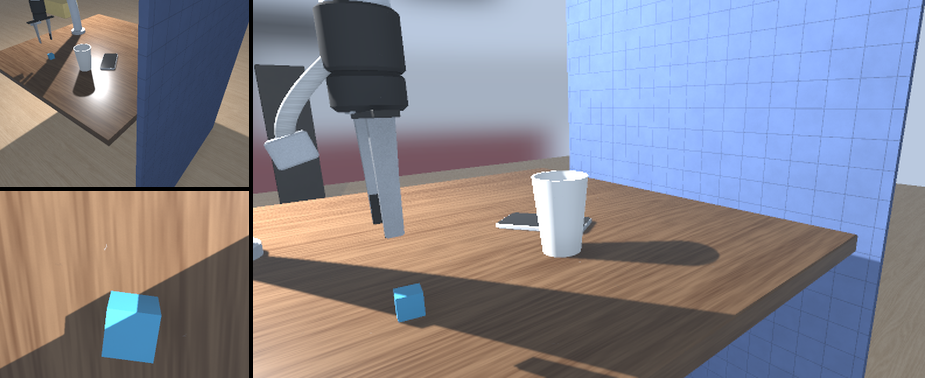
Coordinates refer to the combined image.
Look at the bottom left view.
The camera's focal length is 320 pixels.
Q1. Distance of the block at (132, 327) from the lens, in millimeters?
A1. 150 millimeters

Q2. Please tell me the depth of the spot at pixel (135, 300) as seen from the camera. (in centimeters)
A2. 16.2 centimeters

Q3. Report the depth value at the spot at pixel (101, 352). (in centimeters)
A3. 18.4 centimeters

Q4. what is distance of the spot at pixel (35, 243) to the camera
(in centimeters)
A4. 16.6 centimeters

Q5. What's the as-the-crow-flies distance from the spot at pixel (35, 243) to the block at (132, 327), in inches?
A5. 2.6 inches

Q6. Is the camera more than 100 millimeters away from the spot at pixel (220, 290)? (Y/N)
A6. Y

